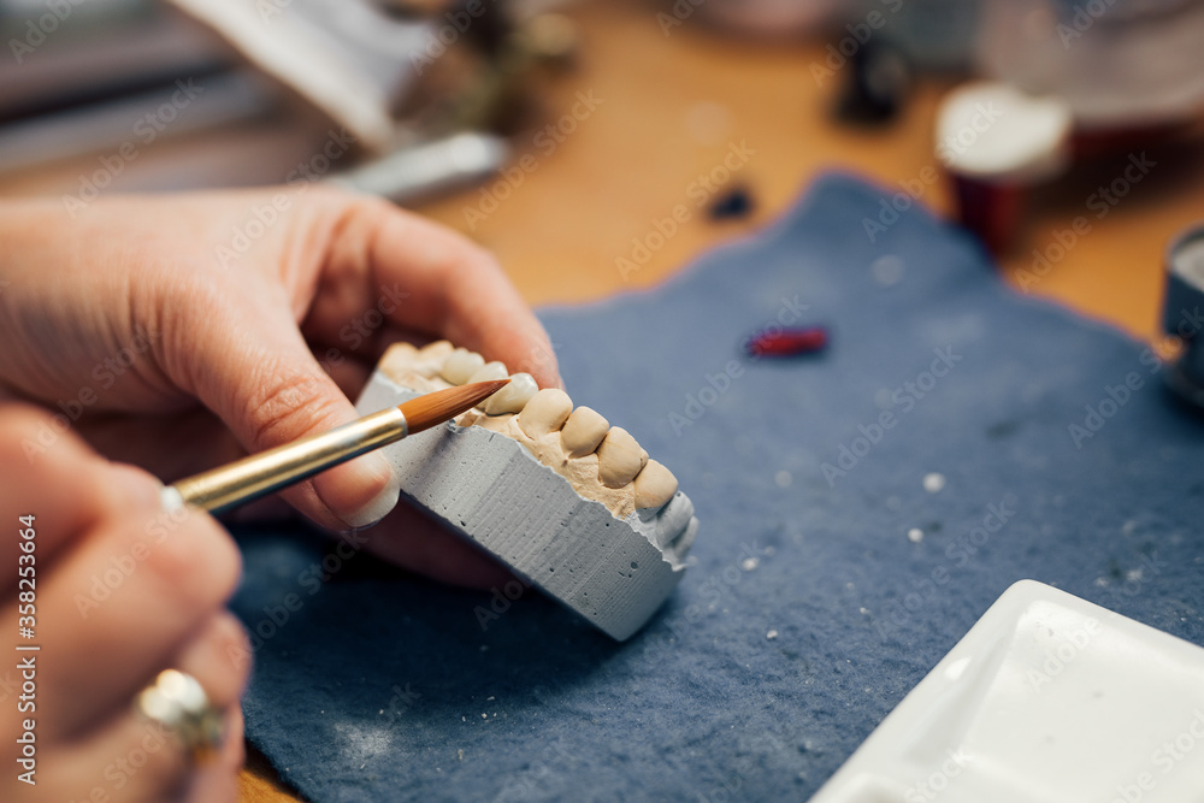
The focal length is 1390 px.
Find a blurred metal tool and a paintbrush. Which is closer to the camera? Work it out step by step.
Blurred metal tool: pixel (428, 167), depth ≈ 39.2 cm
Paintbrush: pixel (323, 449), depth ≈ 20.9 cm
Comparison: 20.9 < 39.2
Closer to the camera: paintbrush
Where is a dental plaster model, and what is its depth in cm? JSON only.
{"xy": [541, 485], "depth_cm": 22.7}
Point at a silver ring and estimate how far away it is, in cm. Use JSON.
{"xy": [183, 712], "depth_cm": 18.1}
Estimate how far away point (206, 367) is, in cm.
24.2
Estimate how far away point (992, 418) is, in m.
0.293
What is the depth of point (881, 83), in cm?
40.8
